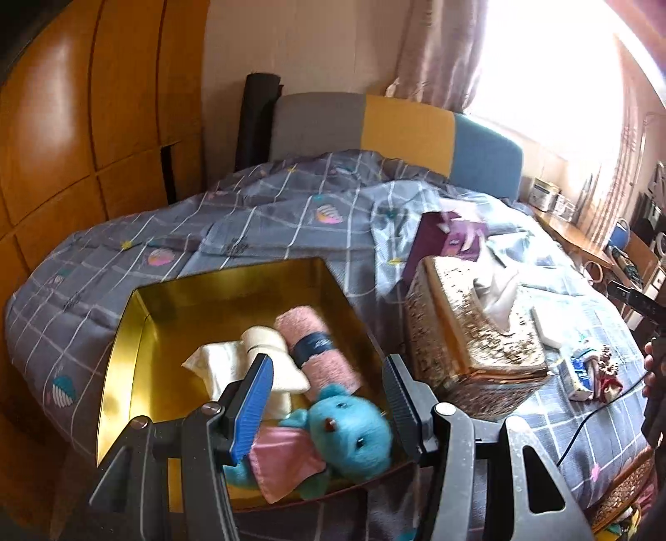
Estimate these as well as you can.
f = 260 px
### Estimate the real-world distance between point (239, 100) and point (300, 122). Reply in plain English.
roughly 48.3 cm

### Now find how far point (435, 84) is from point (414, 484). Reply in plain English.
roughly 134.0 cm

### If you stretched a string from point (342, 308) straight to point (119, 368), how long would it be? Reply in plain English.
27.3 cm

### Please report the distance between the lens and point (300, 122). Reply in plain English.
The camera is 88.4 cm from point (300, 122).

### how much behind point (342, 308) is point (239, 100)
Reply in plain English.
It's 71.5 cm deeper.

